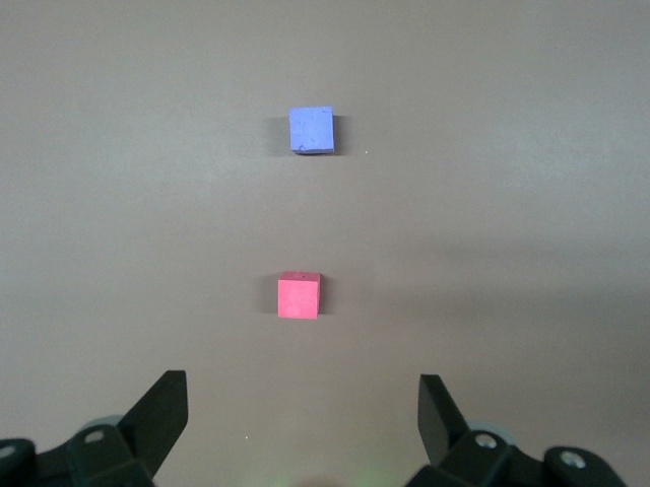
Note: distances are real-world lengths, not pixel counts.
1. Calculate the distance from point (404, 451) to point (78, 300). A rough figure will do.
24 inches
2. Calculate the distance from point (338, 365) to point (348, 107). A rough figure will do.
17 inches
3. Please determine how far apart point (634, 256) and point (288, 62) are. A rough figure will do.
25 inches
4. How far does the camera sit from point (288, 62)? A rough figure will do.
24 inches
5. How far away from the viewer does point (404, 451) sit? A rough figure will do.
27 inches
